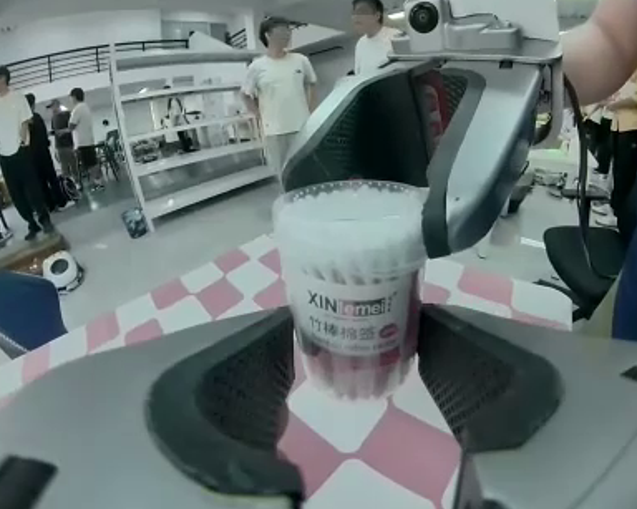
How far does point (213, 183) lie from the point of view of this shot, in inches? 135.2 in
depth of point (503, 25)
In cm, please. 6.5 cm
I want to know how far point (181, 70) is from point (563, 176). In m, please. 9.445 m
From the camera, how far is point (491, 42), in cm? 7.1 cm
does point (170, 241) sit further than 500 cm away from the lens nope
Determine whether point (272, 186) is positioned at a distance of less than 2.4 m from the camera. nope
